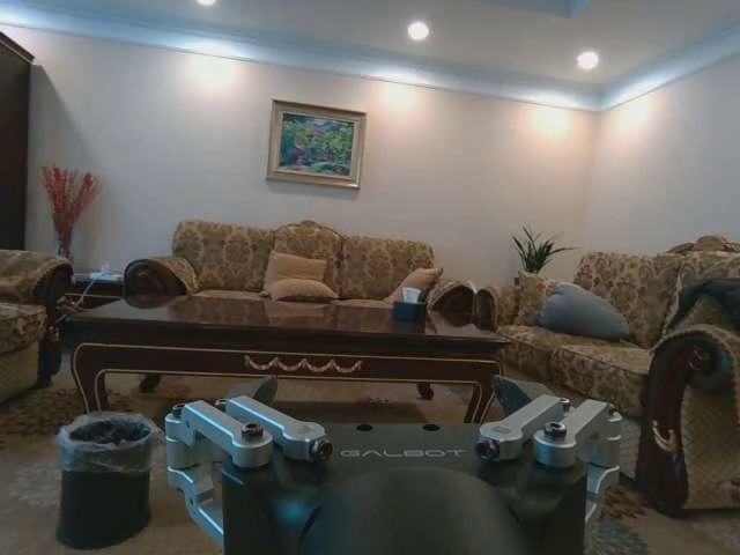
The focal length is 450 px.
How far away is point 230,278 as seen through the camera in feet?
11.53

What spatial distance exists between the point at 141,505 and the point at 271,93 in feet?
11.14

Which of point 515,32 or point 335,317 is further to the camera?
point 515,32

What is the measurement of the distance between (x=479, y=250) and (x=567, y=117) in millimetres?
1546

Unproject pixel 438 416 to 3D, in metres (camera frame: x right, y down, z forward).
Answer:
(0.383, 0.709, 2.416)

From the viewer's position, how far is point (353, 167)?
13.055 feet

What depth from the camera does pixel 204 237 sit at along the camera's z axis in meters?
3.51

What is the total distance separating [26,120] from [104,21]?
0.99 meters

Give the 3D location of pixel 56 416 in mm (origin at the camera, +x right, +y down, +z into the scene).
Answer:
(-1364, 587, 1982)

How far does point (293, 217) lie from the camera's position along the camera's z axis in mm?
3928

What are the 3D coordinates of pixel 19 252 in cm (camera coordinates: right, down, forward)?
(-176.4, -15.7, 228.8)

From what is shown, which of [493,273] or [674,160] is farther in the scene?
[493,273]

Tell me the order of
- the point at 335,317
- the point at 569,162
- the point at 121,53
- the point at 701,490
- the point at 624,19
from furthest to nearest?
1. the point at 569,162
2. the point at 121,53
3. the point at 624,19
4. the point at 335,317
5. the point at 701,490

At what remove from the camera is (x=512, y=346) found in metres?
2.55

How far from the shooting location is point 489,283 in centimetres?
424.3

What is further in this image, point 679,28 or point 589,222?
point 589,222

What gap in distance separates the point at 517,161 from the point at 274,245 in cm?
238.2

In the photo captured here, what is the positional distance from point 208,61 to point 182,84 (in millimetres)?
292

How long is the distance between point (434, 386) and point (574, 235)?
95.36 inches

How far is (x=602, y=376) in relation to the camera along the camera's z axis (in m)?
1.87

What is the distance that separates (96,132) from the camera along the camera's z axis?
360.9 centimetres

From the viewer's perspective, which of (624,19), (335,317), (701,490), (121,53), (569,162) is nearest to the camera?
(701,490)

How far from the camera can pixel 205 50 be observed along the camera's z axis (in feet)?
12.18
